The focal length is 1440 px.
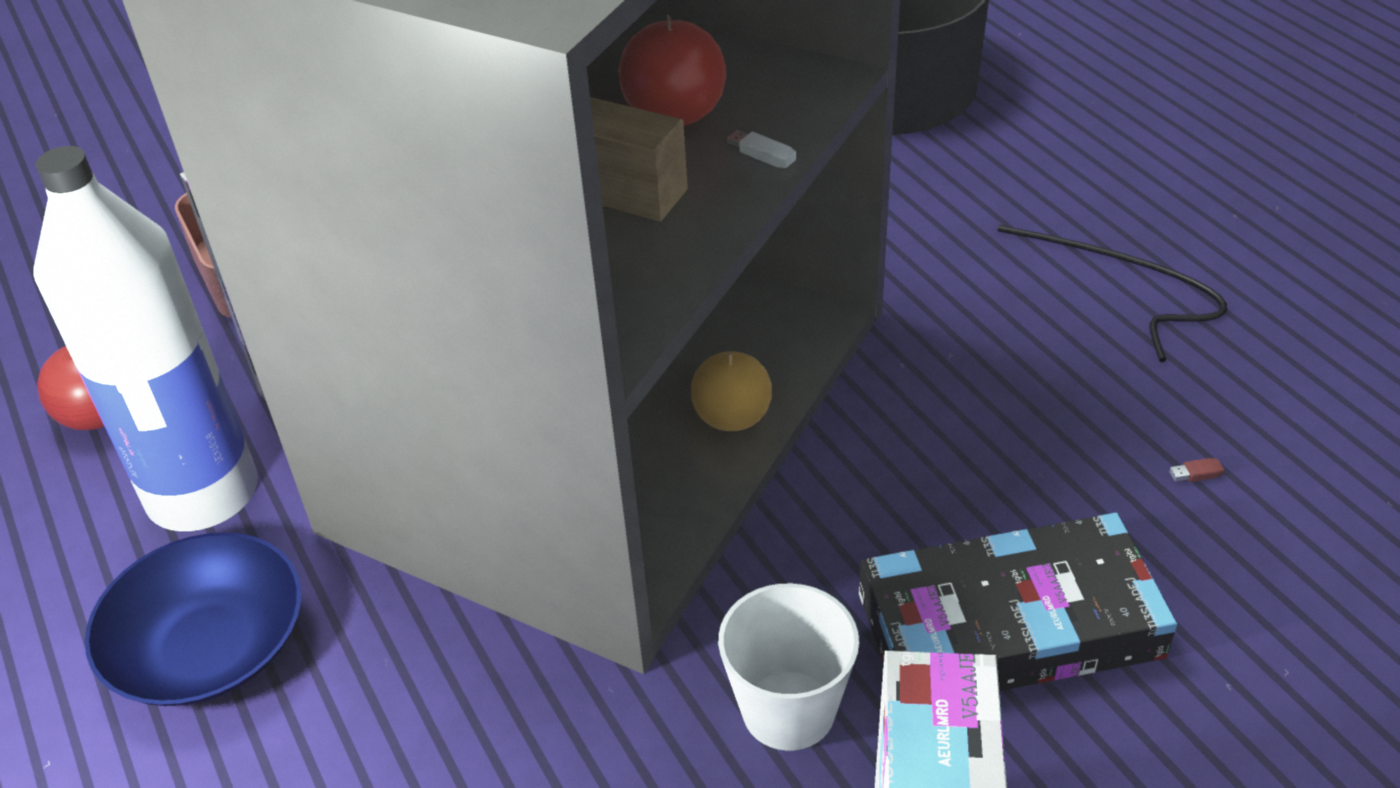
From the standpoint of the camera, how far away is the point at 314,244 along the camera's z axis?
33.17 inches

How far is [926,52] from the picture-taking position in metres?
1.369

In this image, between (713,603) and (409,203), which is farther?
(713,603)

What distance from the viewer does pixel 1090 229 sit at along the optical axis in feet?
4.298

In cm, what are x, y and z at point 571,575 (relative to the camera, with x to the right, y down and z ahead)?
(-8.4, 11.9, 94.6)

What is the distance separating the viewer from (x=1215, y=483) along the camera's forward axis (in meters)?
1.085

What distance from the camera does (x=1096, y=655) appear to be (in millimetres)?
955

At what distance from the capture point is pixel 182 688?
0.989 m

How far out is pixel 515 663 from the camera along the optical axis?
997 mm

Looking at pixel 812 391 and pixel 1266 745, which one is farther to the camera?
pixel 812 391

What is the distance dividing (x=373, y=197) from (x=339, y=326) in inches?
5.03

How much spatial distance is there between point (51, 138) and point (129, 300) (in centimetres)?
65.6

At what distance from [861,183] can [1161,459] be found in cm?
31.6

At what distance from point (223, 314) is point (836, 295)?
0.542m

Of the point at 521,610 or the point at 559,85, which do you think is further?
the point at 521,610

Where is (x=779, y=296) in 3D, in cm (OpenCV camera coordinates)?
(6.8, -8.4, 124.0)

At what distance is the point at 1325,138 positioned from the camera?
1394mm
